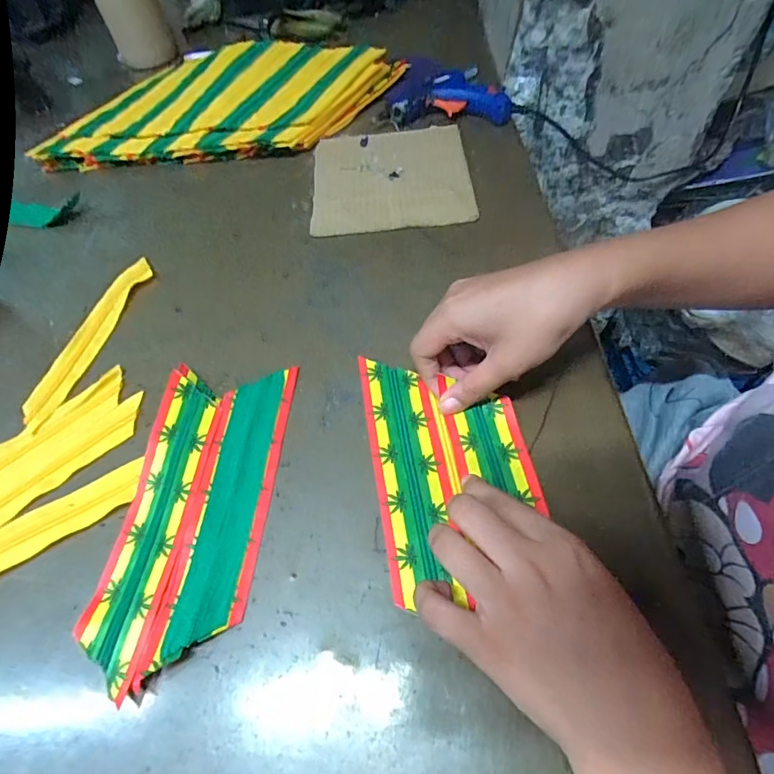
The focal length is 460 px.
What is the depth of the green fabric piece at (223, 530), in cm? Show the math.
Endpoints: (296, 367), (133, 693)
True size ≈ 23.0 cm
Apparent size = sqrt((296 - 133)^2 + (693 - 367)^2) = 364 px
Depth = focal length * true size / apparent size = 460 * 23.0 / 364 = 29.1 cm
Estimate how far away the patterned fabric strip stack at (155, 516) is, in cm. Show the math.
Endpoints: (190, 372), (99, 666)
True size ≈ 19.4 cm
Apparent size = sqrt((190 - 99)^2 + (666 - 372)^2) = 308 px
Depth = focal length * true size / apparent size = 460 * 19.4 / 308 = 29.0 cm
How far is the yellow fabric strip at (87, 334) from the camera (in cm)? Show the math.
Endpoints: (147, 261), (25, 428)
True size ≈ 17.0 cm
Apparent size = sqrt((147 - 25)^2 + (428 - 261)^2) = 207 px
Depth = focal length * true size / apparent size = 460 * 17.0 / 207 = 37.8 cm
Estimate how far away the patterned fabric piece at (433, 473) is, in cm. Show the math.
Endpoints: (375, 360), (414, 612)
True size ≈ 16.5 cm
Apparent size = sqrt((414 - 375)^2 + (612 - 360)^2) = 255 px
Depth = focal length * true size / apparent size = 460 * 16.5 / 255 = 29.8 cm
